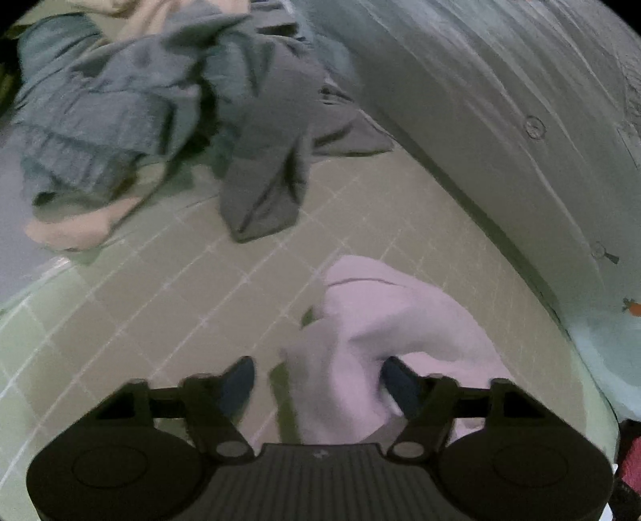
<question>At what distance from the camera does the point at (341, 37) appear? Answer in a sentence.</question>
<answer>The point at (341, 37) has a depth from the camera of 33.6 cm.</answer>
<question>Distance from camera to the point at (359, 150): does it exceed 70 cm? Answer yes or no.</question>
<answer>no</answer>
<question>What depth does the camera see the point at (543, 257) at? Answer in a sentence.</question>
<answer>Measured from the camera, the point at (543, 257) is 34.3 cm away.</answer>
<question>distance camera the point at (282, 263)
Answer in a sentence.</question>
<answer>The point at (282, 263) appears at a camera distance of 24.4 cm.</answer>
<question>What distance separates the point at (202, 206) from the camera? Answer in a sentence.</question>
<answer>The distance between the camera and the point at (202, 206) comes out to 23.6 cm.</answer>
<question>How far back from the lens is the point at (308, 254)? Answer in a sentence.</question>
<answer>The range from the camera to the point at (308, 254) is 25.7 cm.</answer>
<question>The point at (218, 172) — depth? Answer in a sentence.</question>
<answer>The point at (218, 172) appears at a camera distance of 25.7 cm.</answer>
